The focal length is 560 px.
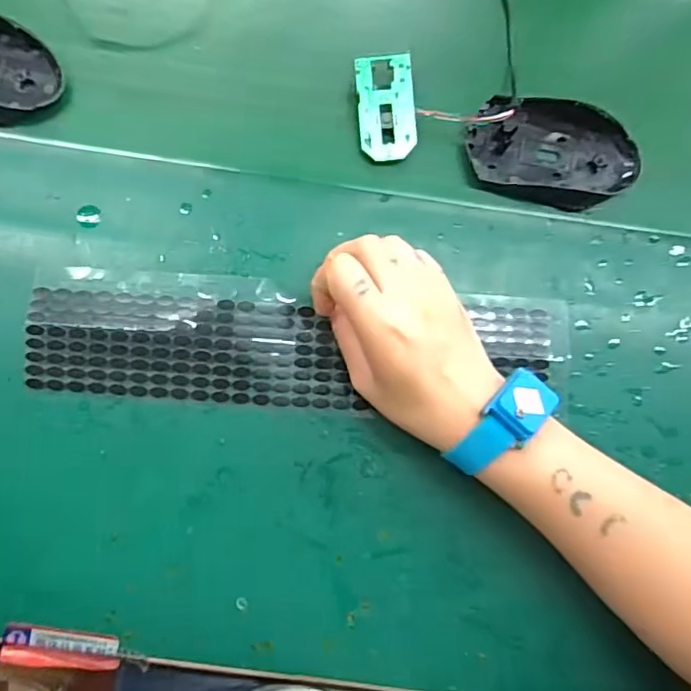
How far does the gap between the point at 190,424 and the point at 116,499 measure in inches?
2.43

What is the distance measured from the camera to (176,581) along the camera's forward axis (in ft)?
1.066

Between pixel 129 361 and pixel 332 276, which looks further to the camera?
pixel 129 361

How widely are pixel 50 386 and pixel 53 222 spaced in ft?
0.336

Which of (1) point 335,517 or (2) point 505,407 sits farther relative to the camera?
(1) point 335,517

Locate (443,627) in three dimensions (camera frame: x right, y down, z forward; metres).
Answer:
(0.058, 0.169, 0.344)

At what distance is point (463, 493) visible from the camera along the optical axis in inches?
13.73

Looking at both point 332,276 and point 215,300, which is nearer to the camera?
point 332,276

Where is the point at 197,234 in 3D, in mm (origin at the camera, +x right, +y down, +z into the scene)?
(-95, -71, 350)

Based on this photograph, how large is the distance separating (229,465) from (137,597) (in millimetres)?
93

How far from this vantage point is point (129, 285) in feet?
1.097

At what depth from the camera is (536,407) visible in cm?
30.3

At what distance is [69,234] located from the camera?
13.25 inches

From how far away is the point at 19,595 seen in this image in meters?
0.317

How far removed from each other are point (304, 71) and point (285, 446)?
0.250 meters

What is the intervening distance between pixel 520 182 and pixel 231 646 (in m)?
0.341

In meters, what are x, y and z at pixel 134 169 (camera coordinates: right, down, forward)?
(-0.135, -0.112, 0.347)

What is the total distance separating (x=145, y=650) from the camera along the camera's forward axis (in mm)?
321

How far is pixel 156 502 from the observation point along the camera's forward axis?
1.072 ft

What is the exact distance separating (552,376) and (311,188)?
19.5cm

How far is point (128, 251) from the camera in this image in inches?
13.43
